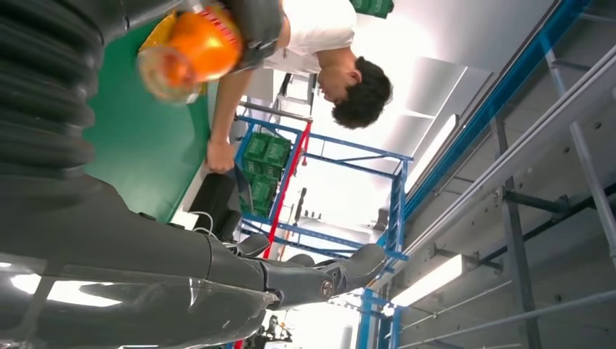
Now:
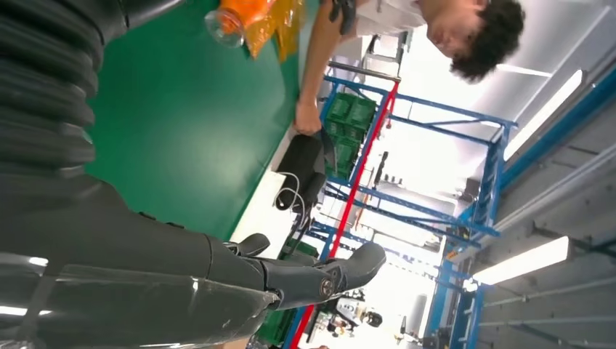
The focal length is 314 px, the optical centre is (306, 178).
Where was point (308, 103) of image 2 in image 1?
[219, 142]
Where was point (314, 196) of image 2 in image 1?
[230, 235]
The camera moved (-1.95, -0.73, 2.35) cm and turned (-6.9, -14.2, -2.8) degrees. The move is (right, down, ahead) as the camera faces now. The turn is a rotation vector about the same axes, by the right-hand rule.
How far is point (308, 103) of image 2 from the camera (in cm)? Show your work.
Match in image 1: (219, 142)
Lens distortion: small
With the camera's turn undone = (219, 142) rotated by (6.9, 14.2, 2.8) degrees = (301, 103)
Shift in x = 301 − 308 = -7 px, too small to triangulate
Depth by eye ≈ 88.9 cm
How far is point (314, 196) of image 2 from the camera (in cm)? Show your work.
Match in image 1: (230, 235)
Lens distortion: small
With the camera's turn undone = (230, 235) rotated by (6.9, 14.2, 2.8) degrees = (308, 194)
Shift in x = 308 − 314 = -6 px, too small to triangulate
Depth by eye ≈ 95.6 cm
